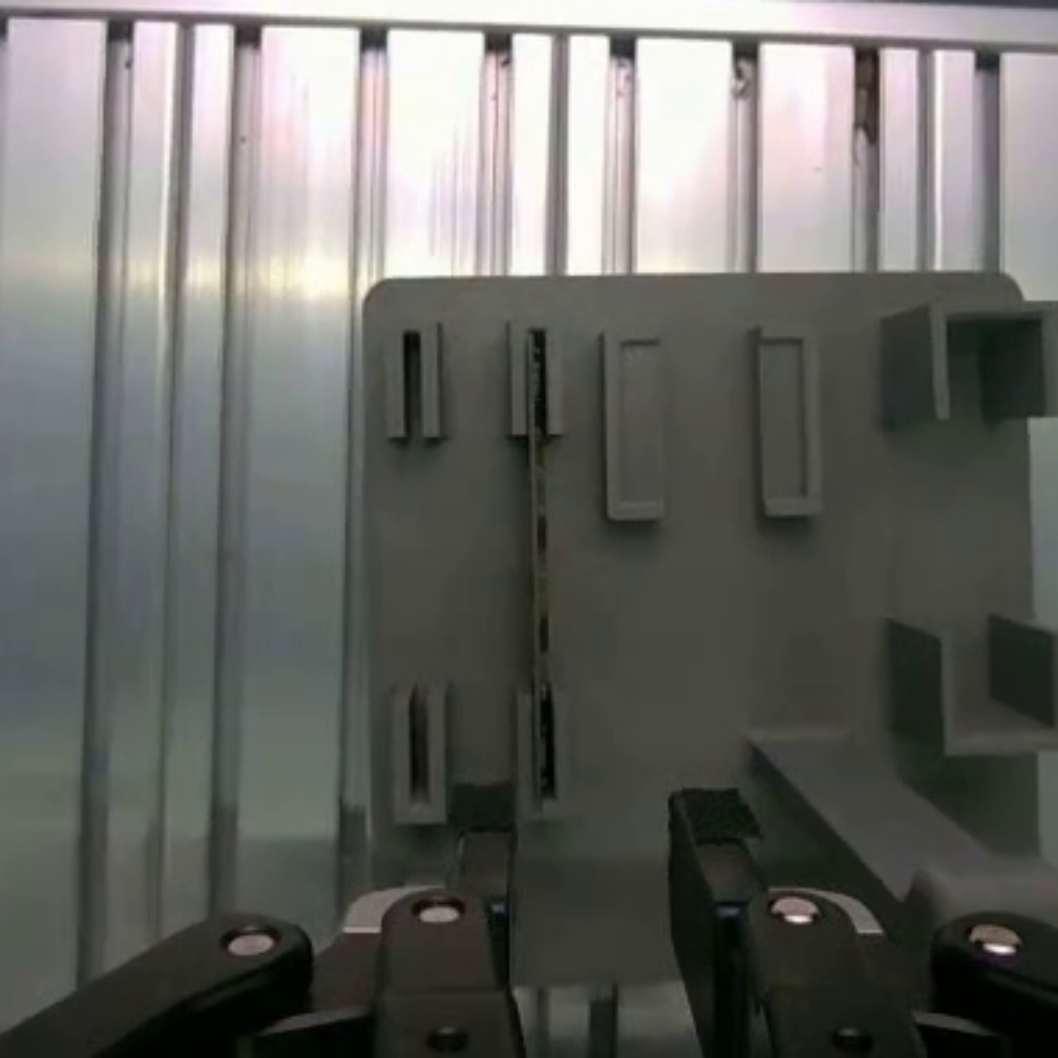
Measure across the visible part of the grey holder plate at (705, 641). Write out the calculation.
Real span ≈ 20.4 cm
Edge pixels: (372, 635), (1031, 616)
Span in the image = sqrt((1031 - 372)^2 + (635 - 616)^2) = 659 px
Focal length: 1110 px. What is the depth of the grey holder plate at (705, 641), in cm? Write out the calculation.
Distance from the camera = focal length * real span / span in the image = 1110 * 20.4 / 659 = 34.4 cm
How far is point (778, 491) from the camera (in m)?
0.332
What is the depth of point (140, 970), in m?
0.104
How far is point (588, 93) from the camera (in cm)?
35.1
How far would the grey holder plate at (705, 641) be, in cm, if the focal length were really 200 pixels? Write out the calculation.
Distance from the camera = focal length * real span / span in the image = 200 * 20.4 / 659 = 6.2 cm
